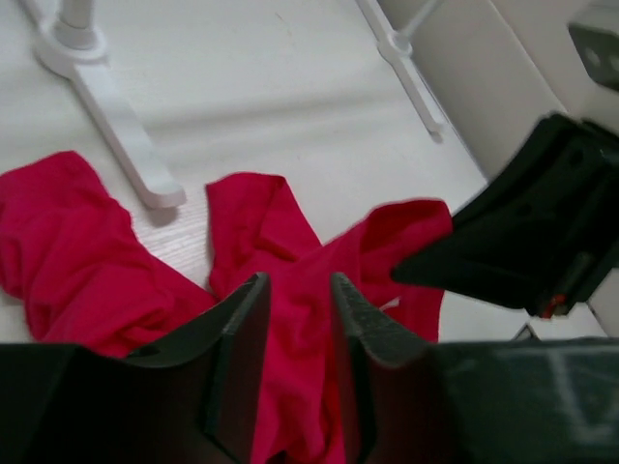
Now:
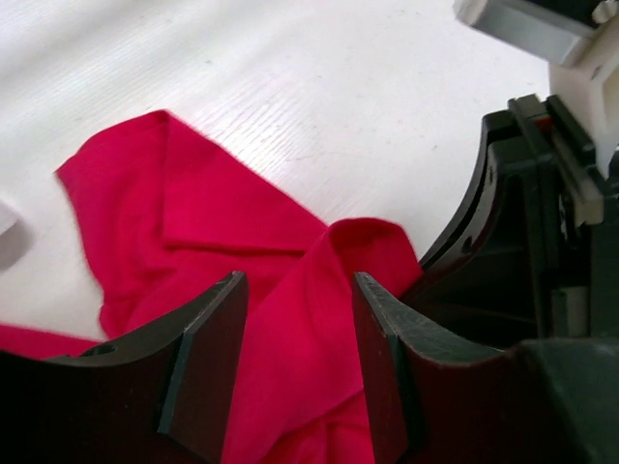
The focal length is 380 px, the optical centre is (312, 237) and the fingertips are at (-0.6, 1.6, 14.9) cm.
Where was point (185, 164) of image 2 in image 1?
[279, 209]
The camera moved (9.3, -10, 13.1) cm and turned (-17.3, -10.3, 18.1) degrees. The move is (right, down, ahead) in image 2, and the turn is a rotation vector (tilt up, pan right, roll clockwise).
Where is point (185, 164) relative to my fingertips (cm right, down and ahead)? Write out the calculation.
Same point in image 1: (279, 209)
Lens distortion: small
With the camera's turn undone = (279, 209) rotated by (17.3, 10.3, -18.1) degrees = (320, 91)
Shift in x = 320 − 185 = 135 px
Pixels from centre = 320 − 312 = 8 px
Depth = (focal length × move right − pixels from centre × move ahead) / shift = (380 × 9.3 − 8 × 13.1) / 135 = (3534 − 104.8) / 135 = 3429.2 / 135 = 25.4 cm
Right of the camera = (x − centre x) × depth / focal length = (185 − 312) × 25.4 / 380 = -8.5 cm
Down from the camera = (y − centre y) × depth / focal length = (164 − 237) × 25.4 / 380 = -4.9 cm
Offset = (right, down, depth) − fingertips = (-8.5, -4.9, 25.4) − (-0.6, 1.6, 14.9) = (-7.9, -6.5, 10.5) cm
Between the fingers? no
